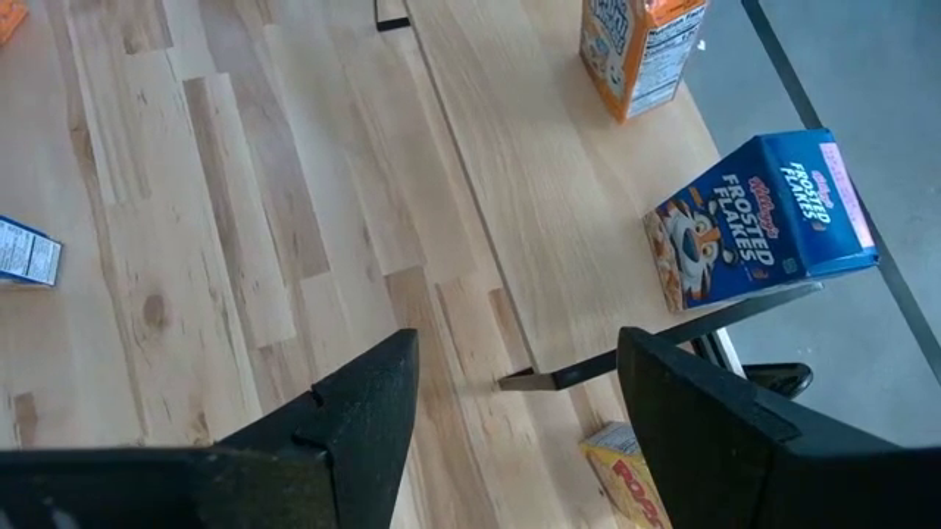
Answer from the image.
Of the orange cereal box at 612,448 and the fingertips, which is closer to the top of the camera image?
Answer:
The fingertips.
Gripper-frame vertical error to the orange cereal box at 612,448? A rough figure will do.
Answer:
Down: 22 centimeters.
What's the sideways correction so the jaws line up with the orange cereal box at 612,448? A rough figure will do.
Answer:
Right: 10 centimeters.
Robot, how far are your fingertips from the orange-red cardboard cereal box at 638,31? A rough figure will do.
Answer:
24 centimeters.
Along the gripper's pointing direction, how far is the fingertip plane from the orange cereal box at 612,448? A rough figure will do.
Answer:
21 centimeters.
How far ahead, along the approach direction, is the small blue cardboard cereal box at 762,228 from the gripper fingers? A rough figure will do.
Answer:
13 centimeters.
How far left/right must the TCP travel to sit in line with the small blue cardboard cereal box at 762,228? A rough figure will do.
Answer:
Right: 13 centimeters.
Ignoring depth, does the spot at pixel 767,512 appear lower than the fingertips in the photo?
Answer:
Yes.
